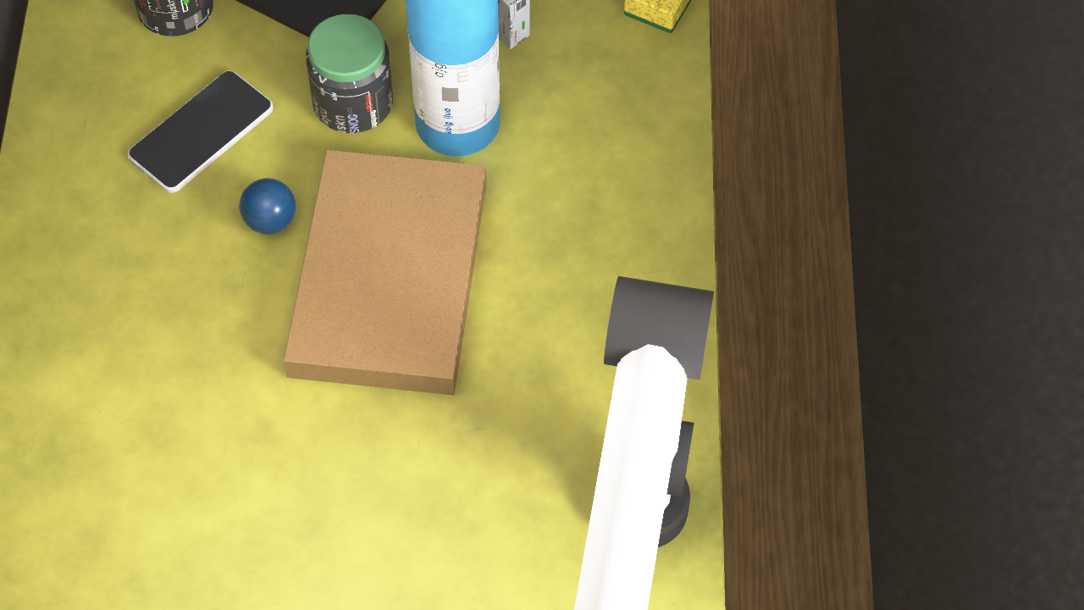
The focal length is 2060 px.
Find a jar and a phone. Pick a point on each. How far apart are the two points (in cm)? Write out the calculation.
Jar: pixel (349, 74), depth ~ 204.0 cm
Phone: pixel (200, 131), depth ~ 211.7 cm
Offset across the image ~ 16.8 cm
Depth offset = 211.7 - 204.0 = 7.7 cm
Straight-line distance = sqrt(offset across the image**2 + depth offset**2) = sqrt(16.8**2 + 7.7**2) = 18.5 cm
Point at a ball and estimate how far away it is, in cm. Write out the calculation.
Position in the image: (268, 206)
Edges: (239, 206), (295, 206)
Span in pixels = 295 - 239 = 56 px
Real span ~ 5.6 cm
Depth = focal length * real span / span in pixels = 2060 * 5.6 / 56 = 206.0 cm
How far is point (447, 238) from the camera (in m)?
2.023
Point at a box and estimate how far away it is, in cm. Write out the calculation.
Position in the image: (387, 273)
Edges: (304, 258), (470, 284)
Span in pixels = sqrt((470 - 304)**2 + (284 - 258)**2) = 168 px
Real span ~ 16.5 cm
Depth = focal length * real span / span in pixels = 2060 * 16.5 / 168 = 202.3 cm
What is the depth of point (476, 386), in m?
1.980
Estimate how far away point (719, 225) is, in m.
2.985
